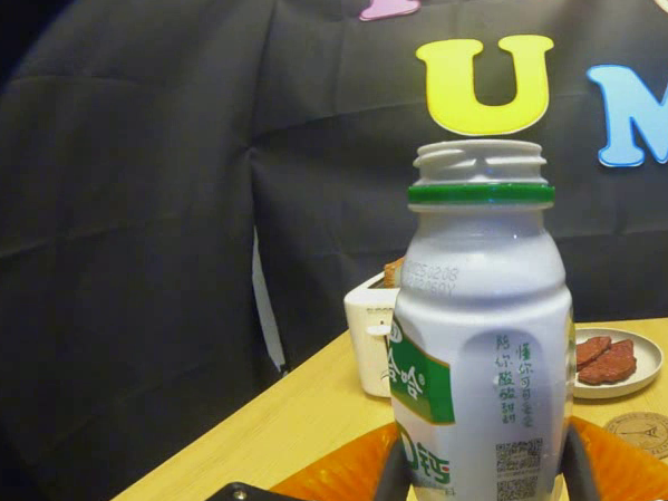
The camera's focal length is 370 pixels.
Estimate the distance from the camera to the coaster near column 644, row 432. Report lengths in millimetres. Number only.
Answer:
213
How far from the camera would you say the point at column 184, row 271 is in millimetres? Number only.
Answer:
733
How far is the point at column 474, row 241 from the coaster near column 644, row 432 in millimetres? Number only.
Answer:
347
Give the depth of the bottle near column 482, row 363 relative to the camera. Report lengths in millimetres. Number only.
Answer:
76
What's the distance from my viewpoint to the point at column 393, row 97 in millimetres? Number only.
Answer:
750
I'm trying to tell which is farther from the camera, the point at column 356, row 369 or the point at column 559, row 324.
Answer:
point at column 356, row 369
